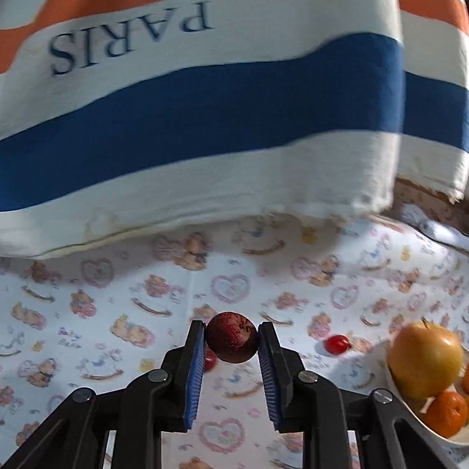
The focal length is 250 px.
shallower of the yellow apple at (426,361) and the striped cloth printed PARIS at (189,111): The striped cloth printed PARIS
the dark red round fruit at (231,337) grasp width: 3 centimetres
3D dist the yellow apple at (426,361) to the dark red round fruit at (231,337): 19 centimetres
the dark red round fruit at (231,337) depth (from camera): 11 centimetres
